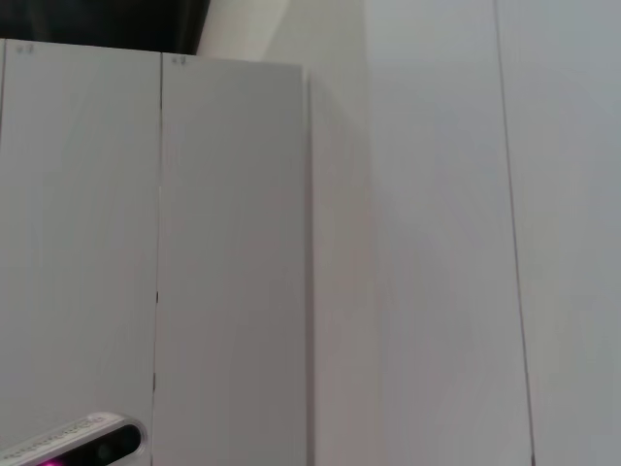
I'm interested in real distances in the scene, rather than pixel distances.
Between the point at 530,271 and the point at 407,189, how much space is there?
0.315 meters

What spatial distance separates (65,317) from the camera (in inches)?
51.19

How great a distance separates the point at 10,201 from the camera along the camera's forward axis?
4.366ft

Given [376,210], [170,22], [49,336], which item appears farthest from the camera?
[170,22]

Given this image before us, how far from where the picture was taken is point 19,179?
1345 millimetres

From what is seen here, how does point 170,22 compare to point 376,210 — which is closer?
point 376,210

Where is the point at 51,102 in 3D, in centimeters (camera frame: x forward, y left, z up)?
(139.8, 62.5, 31.3)

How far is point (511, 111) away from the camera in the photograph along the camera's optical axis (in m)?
0.694

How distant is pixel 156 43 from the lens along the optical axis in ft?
13.166

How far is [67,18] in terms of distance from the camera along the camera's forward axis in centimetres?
386.0

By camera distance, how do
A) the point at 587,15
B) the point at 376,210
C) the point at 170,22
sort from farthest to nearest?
the point at 170,22
the point at 376,210
the point at 587,15

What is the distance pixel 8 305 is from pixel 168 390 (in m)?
0.391

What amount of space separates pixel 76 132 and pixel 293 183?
20.70 inches

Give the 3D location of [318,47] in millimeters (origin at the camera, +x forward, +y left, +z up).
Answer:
(1402, -4, 447)

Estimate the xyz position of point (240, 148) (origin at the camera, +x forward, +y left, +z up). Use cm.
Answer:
(146.6, 19.2, 21.7)

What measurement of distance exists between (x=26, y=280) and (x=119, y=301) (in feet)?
0.662

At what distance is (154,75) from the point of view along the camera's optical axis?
4.809ft

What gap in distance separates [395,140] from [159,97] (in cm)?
72.6

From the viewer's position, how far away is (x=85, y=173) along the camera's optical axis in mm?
1377

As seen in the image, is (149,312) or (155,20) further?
(155,20)

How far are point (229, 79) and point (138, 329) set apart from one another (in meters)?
0.659

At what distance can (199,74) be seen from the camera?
1.490 meters
